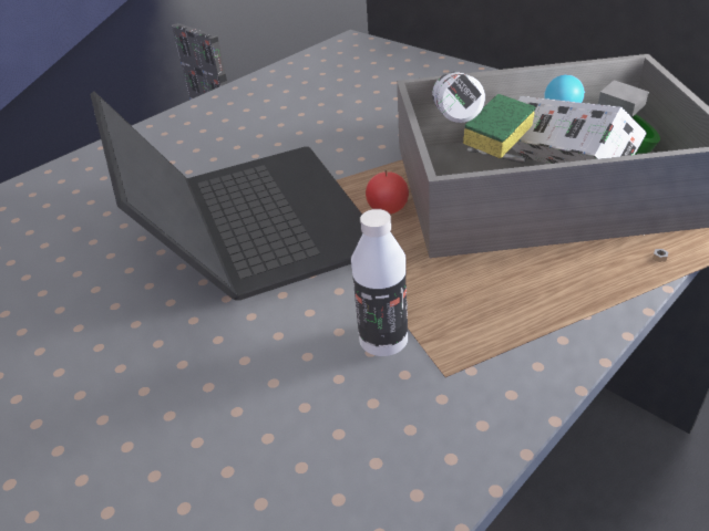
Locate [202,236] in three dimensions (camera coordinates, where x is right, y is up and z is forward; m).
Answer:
(-0.204, 0.039, 0.866)

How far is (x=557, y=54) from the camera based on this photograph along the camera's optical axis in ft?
4.202

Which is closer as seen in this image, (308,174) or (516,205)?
(516,205)

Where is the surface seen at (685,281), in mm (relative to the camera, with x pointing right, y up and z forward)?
(410, -20, 800)

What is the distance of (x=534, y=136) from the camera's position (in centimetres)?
93.4

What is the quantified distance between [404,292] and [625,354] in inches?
10.23

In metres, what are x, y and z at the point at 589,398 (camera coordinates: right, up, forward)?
(0.250, -0.141, 0.685)

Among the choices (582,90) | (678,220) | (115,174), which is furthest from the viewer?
(582,90)

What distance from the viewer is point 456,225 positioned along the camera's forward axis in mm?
828

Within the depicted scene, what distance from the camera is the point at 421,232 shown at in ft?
2.964

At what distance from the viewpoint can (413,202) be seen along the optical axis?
37.86 inches

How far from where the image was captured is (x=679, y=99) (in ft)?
3.034

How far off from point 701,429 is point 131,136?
4.696ft

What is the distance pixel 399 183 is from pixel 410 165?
0.059 m

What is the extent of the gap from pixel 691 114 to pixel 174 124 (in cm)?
87.7

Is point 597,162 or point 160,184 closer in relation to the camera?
point 597,162

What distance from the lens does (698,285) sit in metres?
1.321

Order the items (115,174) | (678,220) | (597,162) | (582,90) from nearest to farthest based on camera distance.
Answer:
(115,174)
(597,162)
(678,220)
(582,90)

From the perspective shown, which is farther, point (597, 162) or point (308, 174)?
point (308, 174)

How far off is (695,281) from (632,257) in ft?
1.967

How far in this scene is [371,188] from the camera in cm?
91.4

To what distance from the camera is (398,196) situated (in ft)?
2.981

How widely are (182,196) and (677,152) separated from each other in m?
0.658
